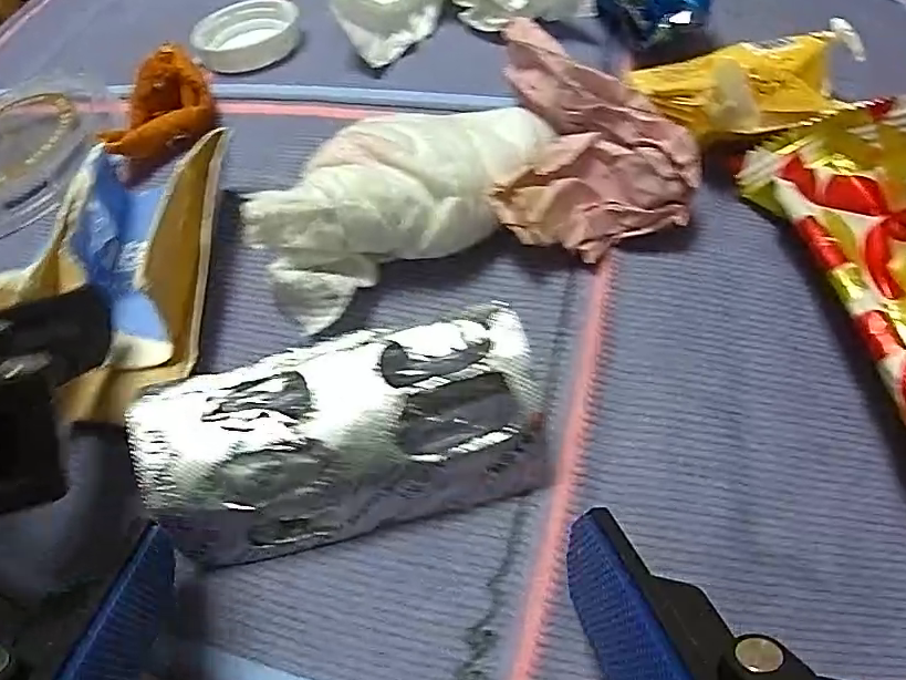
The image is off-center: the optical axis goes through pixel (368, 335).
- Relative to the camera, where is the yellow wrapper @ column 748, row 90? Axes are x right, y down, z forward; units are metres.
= [0.103, -0.069, 0.155]
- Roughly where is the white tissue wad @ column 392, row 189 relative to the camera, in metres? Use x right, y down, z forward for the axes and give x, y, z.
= [0.005, -0.034, 0.147]
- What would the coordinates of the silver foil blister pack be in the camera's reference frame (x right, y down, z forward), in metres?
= [-0.006, 0.016, 0.114]
